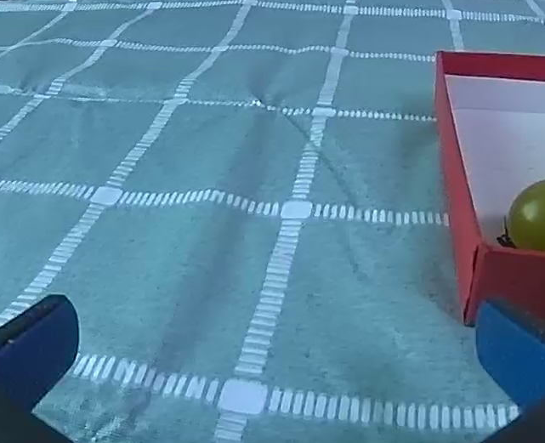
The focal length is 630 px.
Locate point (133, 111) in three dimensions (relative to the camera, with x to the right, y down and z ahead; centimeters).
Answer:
(-8.2, -6.3, 36.2)

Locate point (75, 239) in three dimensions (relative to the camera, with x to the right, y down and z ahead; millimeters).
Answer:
(-83, 9, 258)

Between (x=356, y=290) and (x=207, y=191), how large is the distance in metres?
0.092

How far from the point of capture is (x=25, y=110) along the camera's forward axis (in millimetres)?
369

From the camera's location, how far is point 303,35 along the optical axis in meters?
0.473

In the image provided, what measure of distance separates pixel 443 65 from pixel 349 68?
102mm

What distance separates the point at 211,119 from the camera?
13.79 inches

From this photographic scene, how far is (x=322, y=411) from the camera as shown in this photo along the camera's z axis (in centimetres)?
18.2

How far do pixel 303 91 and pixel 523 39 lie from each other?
0.214 metres

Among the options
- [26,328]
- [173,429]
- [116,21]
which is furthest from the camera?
[116,21]

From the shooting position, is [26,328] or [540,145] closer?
[26,328]

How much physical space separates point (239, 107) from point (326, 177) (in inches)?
3.63

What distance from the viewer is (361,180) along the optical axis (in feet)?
0.958

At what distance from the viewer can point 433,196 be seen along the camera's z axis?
0.279m

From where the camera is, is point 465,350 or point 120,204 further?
point 120,204

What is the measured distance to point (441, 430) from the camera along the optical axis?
0.173 m

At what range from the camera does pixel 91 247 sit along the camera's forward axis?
253mm

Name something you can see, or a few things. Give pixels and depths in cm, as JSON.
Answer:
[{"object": "green checked cover", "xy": [161, 155], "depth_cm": 31.8}]
